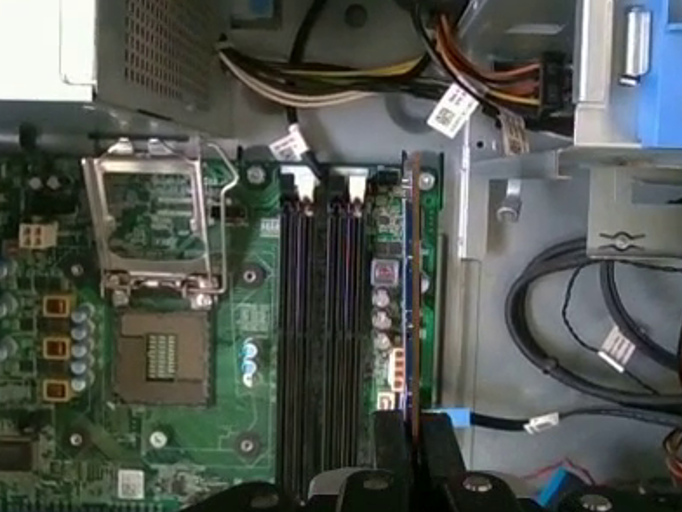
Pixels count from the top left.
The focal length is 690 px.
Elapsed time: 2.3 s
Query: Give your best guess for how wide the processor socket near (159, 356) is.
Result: approximately 3.9 centimetres
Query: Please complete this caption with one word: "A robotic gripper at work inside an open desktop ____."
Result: Computer
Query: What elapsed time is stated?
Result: The stated elapsed time is 2.3 s.
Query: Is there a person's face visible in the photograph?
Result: No, there is not.
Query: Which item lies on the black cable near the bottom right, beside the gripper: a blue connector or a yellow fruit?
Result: A blue connector.
